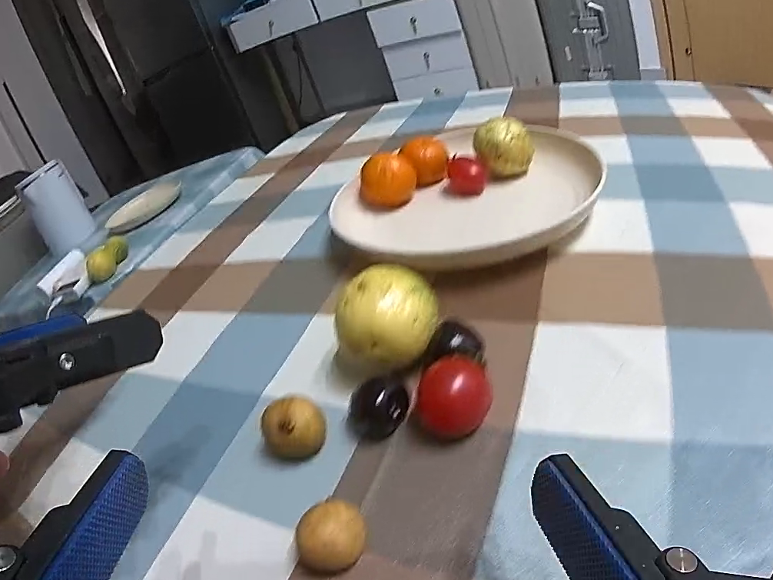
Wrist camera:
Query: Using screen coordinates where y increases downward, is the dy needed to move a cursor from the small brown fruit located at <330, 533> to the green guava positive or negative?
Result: Negative.
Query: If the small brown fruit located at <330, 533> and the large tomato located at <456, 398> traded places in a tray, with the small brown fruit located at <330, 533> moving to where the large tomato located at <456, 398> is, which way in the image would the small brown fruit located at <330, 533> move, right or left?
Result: Right.
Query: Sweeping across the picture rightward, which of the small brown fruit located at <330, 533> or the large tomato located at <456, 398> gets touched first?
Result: The small brown fruit.
